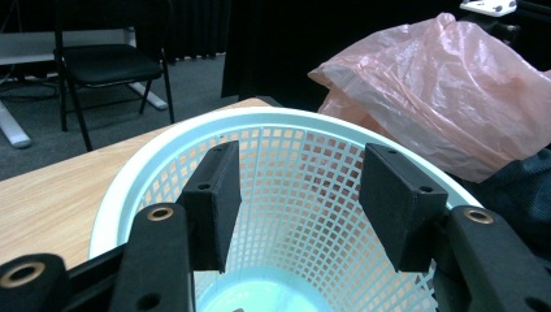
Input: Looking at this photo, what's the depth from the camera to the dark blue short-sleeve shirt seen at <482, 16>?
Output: Not in this picture.
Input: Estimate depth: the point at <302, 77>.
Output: 162.7 centimeters.
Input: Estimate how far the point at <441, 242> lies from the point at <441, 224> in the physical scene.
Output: 0.5 centimeters.
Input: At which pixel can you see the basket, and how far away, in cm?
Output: <286, 213>, 28.7 centimeters
